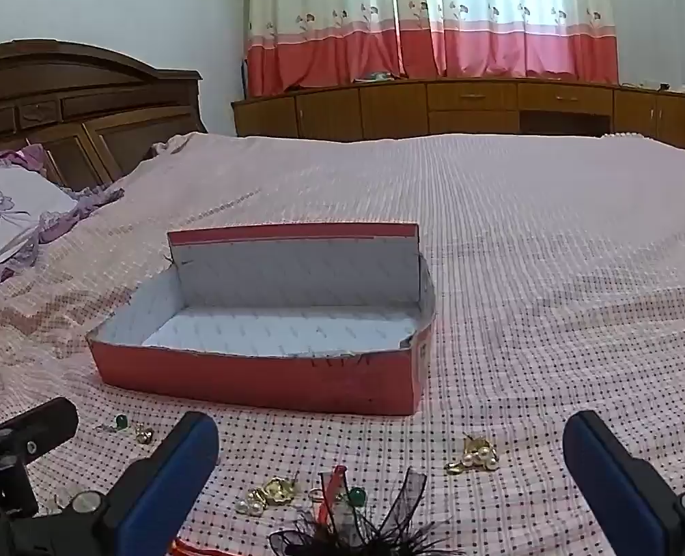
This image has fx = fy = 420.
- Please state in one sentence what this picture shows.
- The picture shows an open red box with a pale interior on a pink checked bed cover, with small ornaments and dark netting in front of it, and a wooden headboard, cabinets and curtains behind.
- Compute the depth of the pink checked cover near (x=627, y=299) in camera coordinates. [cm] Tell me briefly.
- In this image, the depth of the pink checked cover near (x=627, y=299) is roughly 32.3 centimetres.
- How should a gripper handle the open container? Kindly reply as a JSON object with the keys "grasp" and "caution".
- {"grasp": "Pinch one of the upright walls gently, with one finger inside and one outside.", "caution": "Use light force, as the thin walls may bend, and avoid dragging it over the small items in front."}
